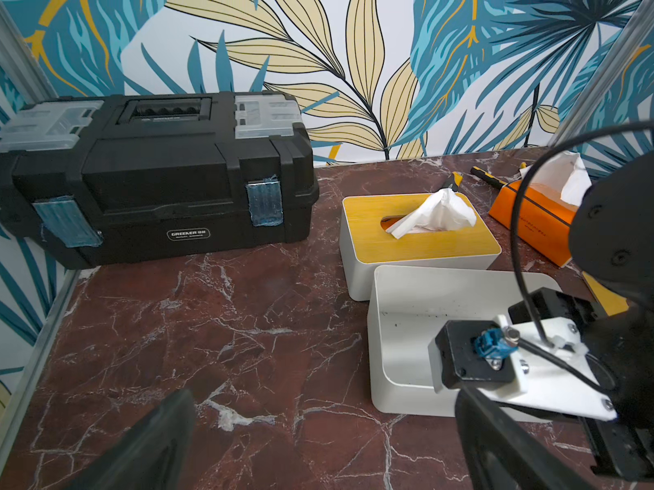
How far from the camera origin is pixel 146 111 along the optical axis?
410 mm

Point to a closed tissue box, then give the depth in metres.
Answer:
(419, 238), 0.391 metres

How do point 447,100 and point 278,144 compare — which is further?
point 447,100

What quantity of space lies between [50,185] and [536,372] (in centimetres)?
49.7

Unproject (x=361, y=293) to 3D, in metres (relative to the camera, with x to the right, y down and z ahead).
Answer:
(0.052, 0.068, 0.410)

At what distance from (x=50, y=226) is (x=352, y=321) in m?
0.418

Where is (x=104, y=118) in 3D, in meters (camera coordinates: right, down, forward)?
(-0.311, -0.166, 0.378)

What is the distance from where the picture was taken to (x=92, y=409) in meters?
0.317

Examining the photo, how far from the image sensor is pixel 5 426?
12.48 inches

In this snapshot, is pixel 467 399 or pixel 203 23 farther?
pixel 203 23

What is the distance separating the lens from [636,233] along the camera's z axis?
112mm

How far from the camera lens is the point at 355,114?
62.3 cm

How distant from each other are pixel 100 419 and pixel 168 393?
0.234 ft

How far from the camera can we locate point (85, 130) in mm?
356

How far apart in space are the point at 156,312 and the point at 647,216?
48.4 centimetres

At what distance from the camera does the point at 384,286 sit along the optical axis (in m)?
0.368

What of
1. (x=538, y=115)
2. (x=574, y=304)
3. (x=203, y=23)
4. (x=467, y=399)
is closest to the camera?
(x=467, y=399)

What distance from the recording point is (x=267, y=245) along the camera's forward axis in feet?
1.605
